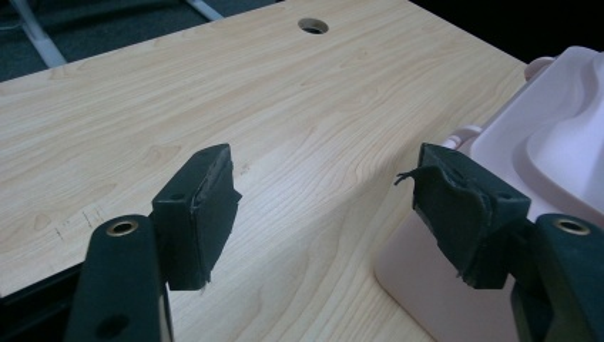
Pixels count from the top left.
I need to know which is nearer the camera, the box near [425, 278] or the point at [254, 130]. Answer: the box near [425, 278]
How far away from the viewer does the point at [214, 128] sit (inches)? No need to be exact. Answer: about 13 inches
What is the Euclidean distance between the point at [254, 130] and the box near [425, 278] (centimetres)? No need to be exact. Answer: about 22 centimetres
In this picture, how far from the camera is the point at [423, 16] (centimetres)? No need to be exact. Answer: about 57 centimetres
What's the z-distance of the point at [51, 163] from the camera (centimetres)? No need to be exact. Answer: about 28 centimetres
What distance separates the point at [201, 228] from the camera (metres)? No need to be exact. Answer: about 0.08 metres
